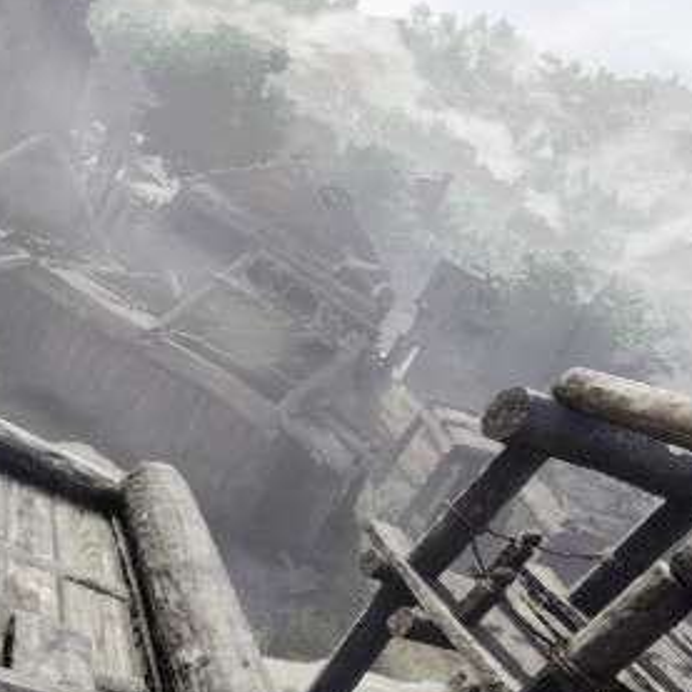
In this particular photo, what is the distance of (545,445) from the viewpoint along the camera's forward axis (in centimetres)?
788

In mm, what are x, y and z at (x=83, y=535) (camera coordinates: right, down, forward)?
(-1631, 1181, 4698)

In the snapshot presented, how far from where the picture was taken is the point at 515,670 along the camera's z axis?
279 inches

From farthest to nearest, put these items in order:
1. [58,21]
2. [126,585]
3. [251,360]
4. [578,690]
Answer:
[58,21], [251,360], [578,690], [126,585]

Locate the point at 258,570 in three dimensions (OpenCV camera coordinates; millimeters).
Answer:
(-2414, 6180, 21108)

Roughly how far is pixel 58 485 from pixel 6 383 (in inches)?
782

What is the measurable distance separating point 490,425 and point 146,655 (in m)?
4.72

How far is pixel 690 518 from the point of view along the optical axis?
9139 millimetres

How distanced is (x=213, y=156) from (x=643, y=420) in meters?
46.1

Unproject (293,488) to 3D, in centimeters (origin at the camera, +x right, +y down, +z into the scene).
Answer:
(-182, 486, 2649)

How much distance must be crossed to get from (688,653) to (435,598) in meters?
4.09

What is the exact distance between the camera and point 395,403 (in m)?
47.0

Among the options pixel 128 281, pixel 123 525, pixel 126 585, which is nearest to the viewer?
pixel 126 585

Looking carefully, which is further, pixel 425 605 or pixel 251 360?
pixel 251 360

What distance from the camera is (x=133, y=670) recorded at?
3.89m

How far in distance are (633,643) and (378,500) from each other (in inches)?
984

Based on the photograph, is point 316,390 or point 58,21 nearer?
point 316,390

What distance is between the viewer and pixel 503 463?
26.6ft

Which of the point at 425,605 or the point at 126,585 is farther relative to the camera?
the point at 425,605

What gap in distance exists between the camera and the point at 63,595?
4.04 metres

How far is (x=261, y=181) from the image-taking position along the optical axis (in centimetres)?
4235

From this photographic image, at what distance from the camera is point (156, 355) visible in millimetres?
22819

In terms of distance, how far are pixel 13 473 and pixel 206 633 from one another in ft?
5.95
